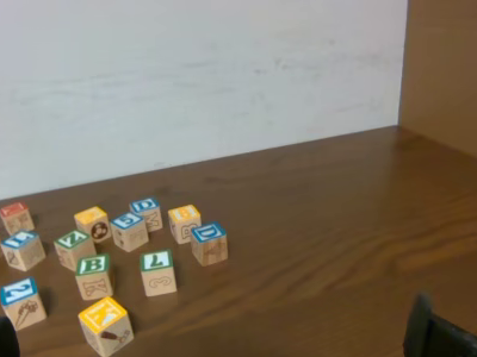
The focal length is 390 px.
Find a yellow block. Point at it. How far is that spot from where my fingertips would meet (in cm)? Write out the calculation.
Where the fingertips would meet: at (206, 354), depth ≈ 9.5 cm
Yellow block: at (106, 311), depth ≈ 31.0 cm
Ahead = object depth - fingertip depth = 31.0 - 9.5 = 21.5 cm
Right of the fingertips ≈ -8.0 cm
Down from the fingertips ≈ 4.5 cm
Total distance = √(ahead² + right² + down²) = √(21.5² + (-8.0)² + 4.5²) = 23.4 cm
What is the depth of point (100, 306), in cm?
31.4
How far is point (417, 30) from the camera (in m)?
0.65
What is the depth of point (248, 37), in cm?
58.3
